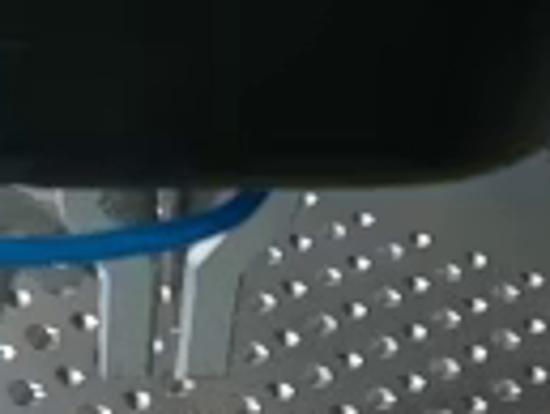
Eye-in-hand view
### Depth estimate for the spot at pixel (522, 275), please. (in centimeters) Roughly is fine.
45

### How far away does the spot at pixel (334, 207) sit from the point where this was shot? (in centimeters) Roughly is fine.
43

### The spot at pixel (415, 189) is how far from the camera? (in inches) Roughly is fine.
18

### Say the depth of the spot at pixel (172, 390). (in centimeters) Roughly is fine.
36

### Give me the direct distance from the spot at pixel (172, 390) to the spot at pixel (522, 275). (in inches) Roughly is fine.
6

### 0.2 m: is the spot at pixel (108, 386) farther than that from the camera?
yes

